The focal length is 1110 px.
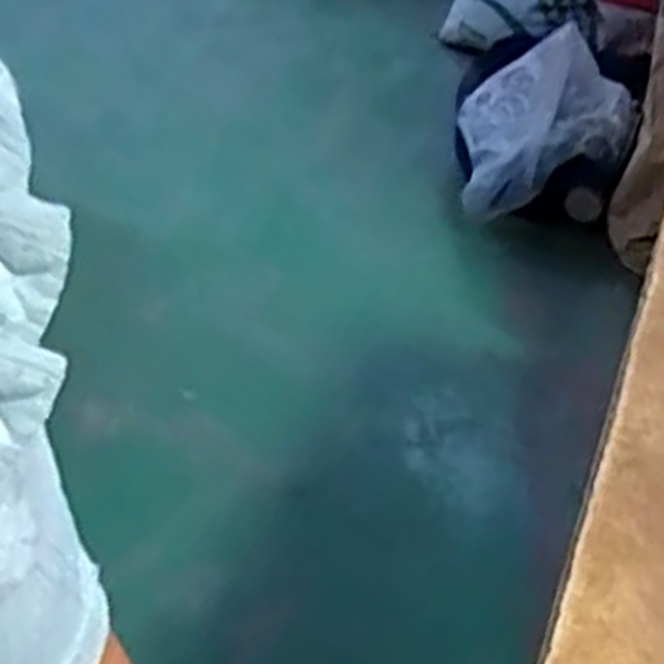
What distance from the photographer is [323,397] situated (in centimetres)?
145.8

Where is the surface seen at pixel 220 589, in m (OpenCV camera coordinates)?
(-0.126, 0.293, 1.273)

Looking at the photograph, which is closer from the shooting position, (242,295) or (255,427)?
(255,427)

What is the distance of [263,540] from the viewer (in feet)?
4.332

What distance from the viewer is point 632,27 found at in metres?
2.004

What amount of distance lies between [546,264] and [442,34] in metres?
0.736

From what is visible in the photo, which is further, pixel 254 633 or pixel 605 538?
pixel 254 633

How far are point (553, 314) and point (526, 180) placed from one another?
0.259m

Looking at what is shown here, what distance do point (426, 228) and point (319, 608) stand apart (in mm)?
782

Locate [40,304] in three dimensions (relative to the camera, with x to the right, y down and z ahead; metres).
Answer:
(-0.071, -0.006, 0.286)

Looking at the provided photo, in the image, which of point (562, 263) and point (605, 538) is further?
point (562, 263)

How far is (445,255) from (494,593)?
682 millimetres

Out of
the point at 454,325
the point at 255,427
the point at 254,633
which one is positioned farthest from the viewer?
the point at 454,325

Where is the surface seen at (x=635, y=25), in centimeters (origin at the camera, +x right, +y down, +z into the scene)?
(55.0, -55.5, 199.7)

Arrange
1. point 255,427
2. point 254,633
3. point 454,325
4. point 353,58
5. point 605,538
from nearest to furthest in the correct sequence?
point 605,538 → point 254,633 → point 255,427 → point 454,325 → point 353,58

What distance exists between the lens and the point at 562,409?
146.1 cm

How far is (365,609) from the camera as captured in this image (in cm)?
126.1

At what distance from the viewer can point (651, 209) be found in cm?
167.0

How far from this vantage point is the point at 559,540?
131.2cm

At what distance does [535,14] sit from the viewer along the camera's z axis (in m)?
2.053

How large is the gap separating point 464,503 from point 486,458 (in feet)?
0.244

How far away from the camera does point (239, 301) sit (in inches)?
63.28

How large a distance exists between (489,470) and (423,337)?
0.909 ft
